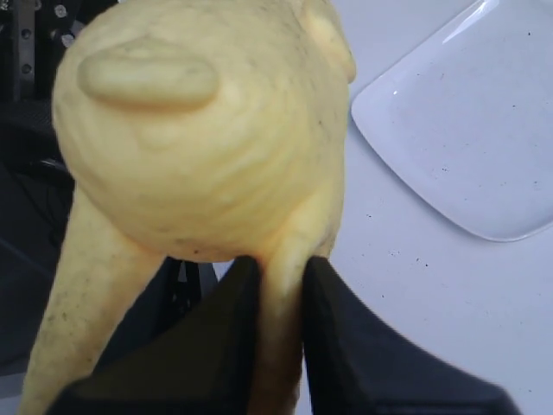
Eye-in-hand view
From where the picture was taken, point (322,397) is about 3.1 in away.
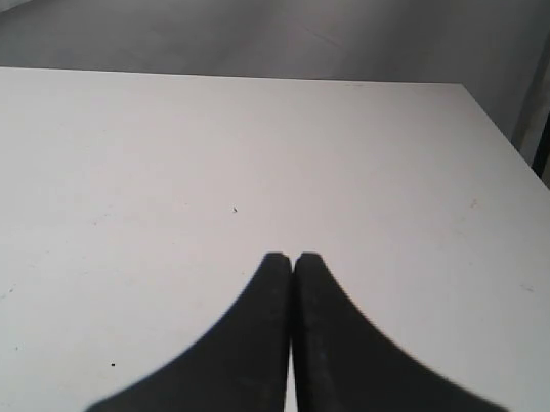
From where the picture was taken, point (31,315) is about 13.5 in away.
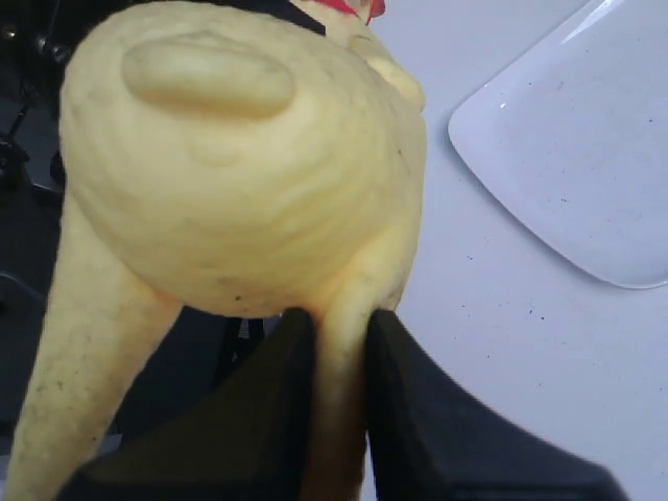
From where the picture was taken, point (499,84) is about 19.3 in away.
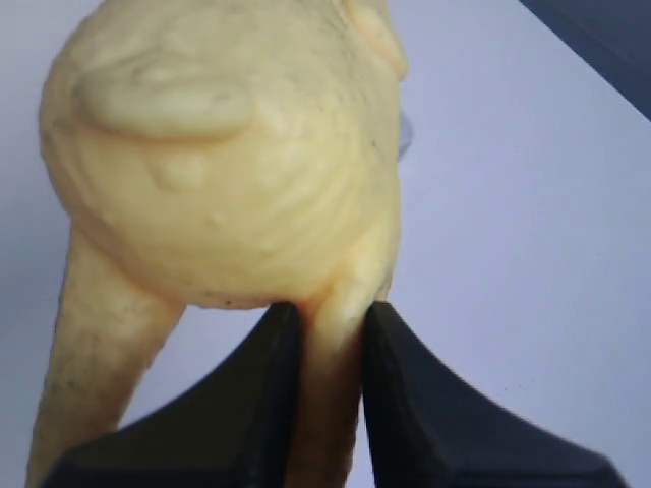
From where the picture was taken, point (413,426) is about 2.6 in away.
